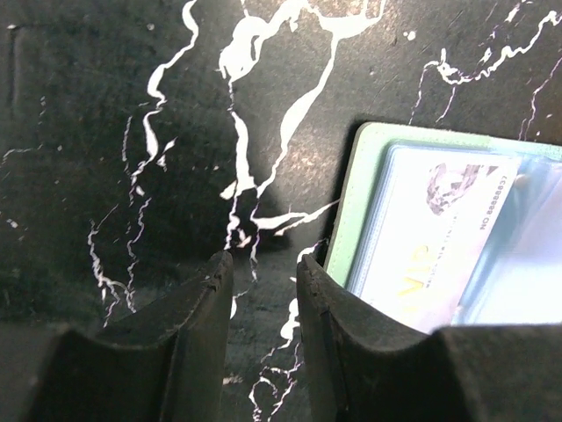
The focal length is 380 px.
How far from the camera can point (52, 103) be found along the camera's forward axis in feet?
0.379

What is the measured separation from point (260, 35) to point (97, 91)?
0.177 ft

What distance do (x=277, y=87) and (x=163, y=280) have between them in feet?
0.288

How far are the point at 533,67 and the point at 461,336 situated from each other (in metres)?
0.153

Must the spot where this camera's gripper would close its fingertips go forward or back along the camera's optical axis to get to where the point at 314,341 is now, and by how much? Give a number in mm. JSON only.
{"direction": "back", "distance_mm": 54}

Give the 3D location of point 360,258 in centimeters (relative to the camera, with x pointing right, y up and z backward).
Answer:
(3.3, -2.0, -15.8)

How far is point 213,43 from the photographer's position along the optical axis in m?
0.118

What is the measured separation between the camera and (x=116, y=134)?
0.407ft

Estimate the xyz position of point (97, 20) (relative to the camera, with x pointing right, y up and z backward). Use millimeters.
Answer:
(-53, 55, -108)

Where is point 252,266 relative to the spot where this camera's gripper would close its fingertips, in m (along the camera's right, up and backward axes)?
(-0.005, -0.004, -0.011)

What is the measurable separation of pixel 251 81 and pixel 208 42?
1.8 cm

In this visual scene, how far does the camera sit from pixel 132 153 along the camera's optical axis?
12.8 centimetres

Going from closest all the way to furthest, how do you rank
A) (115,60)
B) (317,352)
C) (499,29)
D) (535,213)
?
(317,352), (115,60), (499,29), (535,213)

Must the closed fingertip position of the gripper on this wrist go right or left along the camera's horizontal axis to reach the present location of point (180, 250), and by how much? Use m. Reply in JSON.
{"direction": "left", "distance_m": 0.033}

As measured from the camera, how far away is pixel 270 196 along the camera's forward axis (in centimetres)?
14.7

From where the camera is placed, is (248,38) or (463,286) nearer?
(248,38)

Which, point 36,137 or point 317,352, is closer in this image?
point 317,352

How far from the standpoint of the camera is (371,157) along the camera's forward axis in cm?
14.1

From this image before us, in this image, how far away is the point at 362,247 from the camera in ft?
0.509

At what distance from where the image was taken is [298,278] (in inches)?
5.60

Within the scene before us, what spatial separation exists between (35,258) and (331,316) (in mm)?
115

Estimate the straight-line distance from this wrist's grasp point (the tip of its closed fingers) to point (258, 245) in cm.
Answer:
0.9

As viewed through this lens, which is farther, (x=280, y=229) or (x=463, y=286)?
(x=463, y=286)

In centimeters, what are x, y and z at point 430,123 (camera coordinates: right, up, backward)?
(5.8, 3.4, -14.8)

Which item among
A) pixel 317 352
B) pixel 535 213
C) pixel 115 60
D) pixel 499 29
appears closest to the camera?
pixel 317 352

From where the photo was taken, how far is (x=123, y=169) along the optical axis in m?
0.130

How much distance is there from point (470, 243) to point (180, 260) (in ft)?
0.406
